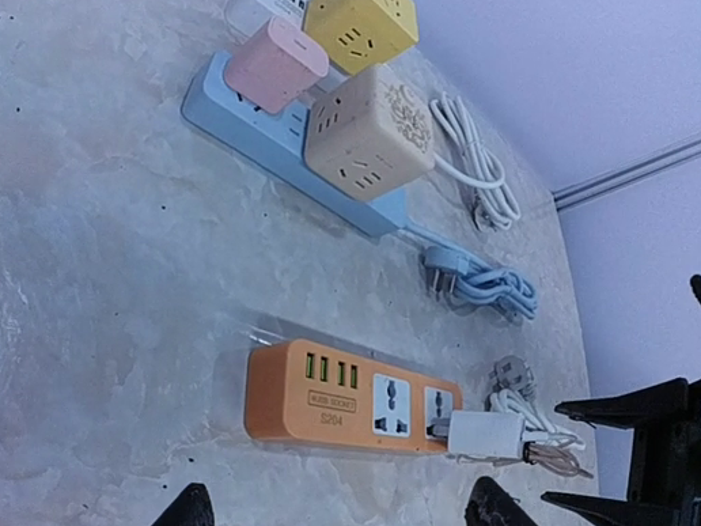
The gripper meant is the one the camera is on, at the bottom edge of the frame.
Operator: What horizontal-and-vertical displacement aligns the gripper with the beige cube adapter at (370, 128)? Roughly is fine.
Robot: Right: 0.02 metres, up: 0.04 metres
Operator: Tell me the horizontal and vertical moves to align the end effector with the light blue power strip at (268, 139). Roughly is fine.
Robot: Left: 0.04 metres, up: 0.03 metres
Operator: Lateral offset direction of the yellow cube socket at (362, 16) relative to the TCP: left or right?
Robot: Right
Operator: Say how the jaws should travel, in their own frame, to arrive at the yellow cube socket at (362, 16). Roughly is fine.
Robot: Right: 0.02 metres, up: 0.11 metres, forward: 0.27 metres
